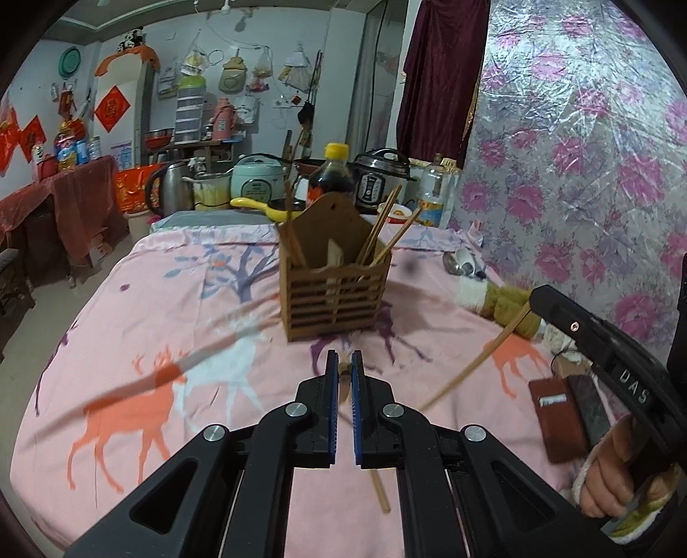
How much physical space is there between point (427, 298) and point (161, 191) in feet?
3.358

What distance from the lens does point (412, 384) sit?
0.332 m

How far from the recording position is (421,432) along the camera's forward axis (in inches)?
2.57

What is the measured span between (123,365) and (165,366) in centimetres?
8.0

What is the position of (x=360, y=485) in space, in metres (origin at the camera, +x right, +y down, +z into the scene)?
(0.015, 0.193, 0.212)

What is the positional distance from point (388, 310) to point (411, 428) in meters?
0.401

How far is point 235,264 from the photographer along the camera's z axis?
528 mm

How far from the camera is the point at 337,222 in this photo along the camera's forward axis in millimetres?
366

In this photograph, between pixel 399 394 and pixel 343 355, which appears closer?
pixel 399 394

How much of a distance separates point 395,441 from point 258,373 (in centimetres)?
28.4

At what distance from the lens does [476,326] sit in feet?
1.478

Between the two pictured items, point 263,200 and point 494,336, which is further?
point 263,200

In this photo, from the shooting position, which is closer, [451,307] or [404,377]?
[404,377]

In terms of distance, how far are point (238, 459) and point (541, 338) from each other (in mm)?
584

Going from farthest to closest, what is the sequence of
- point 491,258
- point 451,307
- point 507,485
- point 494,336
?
point 491,258 → point 451,307 → point 494,336 → point 507,485

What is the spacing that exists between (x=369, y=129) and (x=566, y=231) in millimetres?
2084

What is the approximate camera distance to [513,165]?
56.5 cm

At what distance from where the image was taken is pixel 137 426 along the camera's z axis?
8.04 inches

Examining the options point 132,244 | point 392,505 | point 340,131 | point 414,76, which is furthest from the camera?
point 340,131

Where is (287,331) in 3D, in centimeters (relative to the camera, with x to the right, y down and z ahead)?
(-8.2, 5.5, 36.5)

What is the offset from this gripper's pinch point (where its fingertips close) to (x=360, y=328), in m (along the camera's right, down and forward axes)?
(0.025, 0.022, 0.282)

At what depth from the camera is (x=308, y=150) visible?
2.150m

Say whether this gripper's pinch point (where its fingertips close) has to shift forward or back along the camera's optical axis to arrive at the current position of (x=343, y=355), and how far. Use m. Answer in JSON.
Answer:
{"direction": "forward", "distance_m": 0.229}

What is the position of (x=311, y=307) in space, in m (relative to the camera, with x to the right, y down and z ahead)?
(-0.046, 0.021, 0.357)

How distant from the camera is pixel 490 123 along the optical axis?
1.948 ft

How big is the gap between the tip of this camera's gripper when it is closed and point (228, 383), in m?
0.231

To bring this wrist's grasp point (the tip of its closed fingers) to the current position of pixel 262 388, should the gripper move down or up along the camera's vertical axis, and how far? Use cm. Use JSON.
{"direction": "down", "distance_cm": 8.3}
